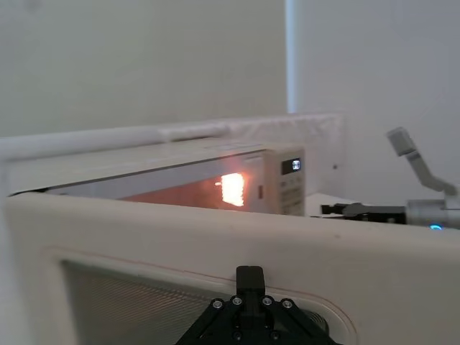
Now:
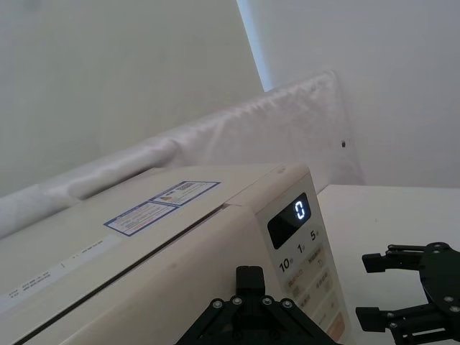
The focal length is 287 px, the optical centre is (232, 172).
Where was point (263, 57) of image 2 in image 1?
[295, 88]
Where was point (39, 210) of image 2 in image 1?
[150, 139]
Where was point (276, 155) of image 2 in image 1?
hidden
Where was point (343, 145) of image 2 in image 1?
[335, 168]
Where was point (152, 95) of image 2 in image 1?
[215, 94]
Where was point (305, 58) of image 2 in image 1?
[324, 98]
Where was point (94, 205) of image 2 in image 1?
[184, 144]
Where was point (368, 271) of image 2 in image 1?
[321, 212]
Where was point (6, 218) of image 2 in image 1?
[135, 137]
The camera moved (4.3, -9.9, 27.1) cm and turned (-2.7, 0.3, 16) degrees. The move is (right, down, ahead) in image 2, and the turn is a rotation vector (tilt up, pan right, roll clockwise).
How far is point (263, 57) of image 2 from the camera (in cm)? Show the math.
Same point in image 1: (295, 88)
Lens distortion: small
Without the rotation = (295, 88) rotated by (2.7, -0.3, -16) degrees = (267, 59)
Disparity in x = 267 - 263 = 4 px, too small to triangulate
Estimated depth ≈ 90.8 cm
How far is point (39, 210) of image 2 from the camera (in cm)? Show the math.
Same point in image 1: (150, 139)
Lens distortion: small
Without the rotation = (150, 139) rotated by (2.7, -0.3, -16) degrees = (140, 150)
Disparity in x = 140 - 39 = 101 px
Pixels from centre = 140 - 232 = -92 px
Depth = (focal length * move right - pixels from centre * move ahead) / disparity = (287 * 4.3 - (-92) * 27.1) / 101 = (1234.1 - (-2493.2)) / 101 = 3727.3 / 101 = 36.9 cm
